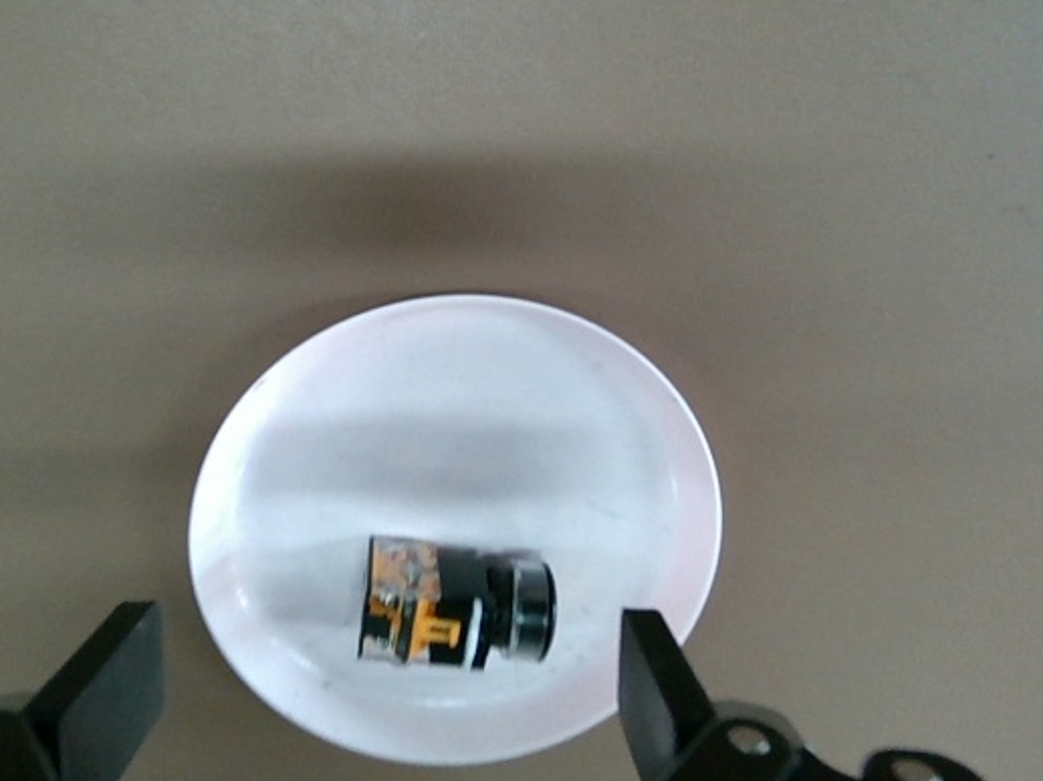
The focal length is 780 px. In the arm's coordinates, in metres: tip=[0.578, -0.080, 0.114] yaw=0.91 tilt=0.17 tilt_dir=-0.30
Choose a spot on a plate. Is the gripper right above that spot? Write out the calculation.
Plate: pixel (465, 380)
Spot straight below the gripper: (393, 424)
Gap right in the image ≈ 0.025 m
Gap up in the image ≈ 0.015 m
Image right, in the arm's axes = (cos(yaw), sin(yaw)) = (cos(0.91), sin(0.91)) = (0.614, 0.790)
Image up, in the arm's axes = (-sin(yaw), cos(yaw)) = (-0.790, 0.614)
Move = gap right * image right + gap up * image up = 0.025 * (0.614, 0.790) + 0.015 * (-0.790, 0.614) = (0.004, 0.029) m
New position = tip + move = (0.578, -0.080) + (0.004, 0.029) = (0.582, -0.051) m
Length of the move = sqrt(0.004^2 + 0.029^2) = 0.029 m
Lined up (within 0.02 m)? 0.029 >= 0.02, so no
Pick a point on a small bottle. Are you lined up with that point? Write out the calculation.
Small bottle: pixel (448, 604)
Spot straight below the gripper: (393, 424)
Gap right in the image ≈ 0.016 m
Gap up in the image ≈ -0.053 m
Image right, in the arm's axes = (cos(yaw), sin(yaw)) = (cos(0.91), sin(0.91)) = (0.614, 0.790)
Image up, in the arm's axes = (-sin(yaw), cos(yaw)) = (-0.790, 0.614)
Move = gap right * image right + gap up * image up = 0.016 * (0.614, 0.790) + (-0.053) * (-0.790, 0.614) = (0.052, -0.020) m
New position = tip + move = (0.578, -0.080) + (0.052, -0.020) = (0.630, -0.100) m
Length of the move = sqrt(0.052^2 + (-0.020)^2) = 0.056 m
Lined up (within 0.02 m)? 0.056 >= 0.02, so no
